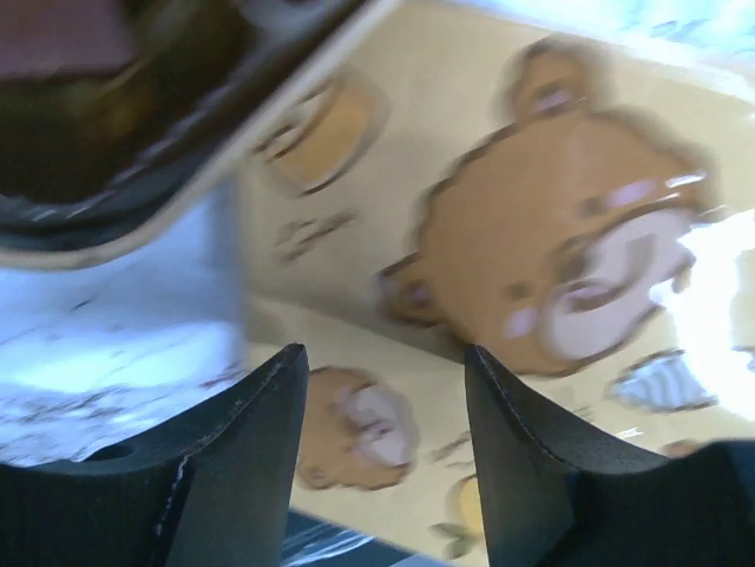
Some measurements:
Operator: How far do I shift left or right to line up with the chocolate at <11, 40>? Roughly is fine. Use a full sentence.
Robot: Lining my fingers up with the chocolate at <11, 40> takes a sideways move of 0.07 m left.
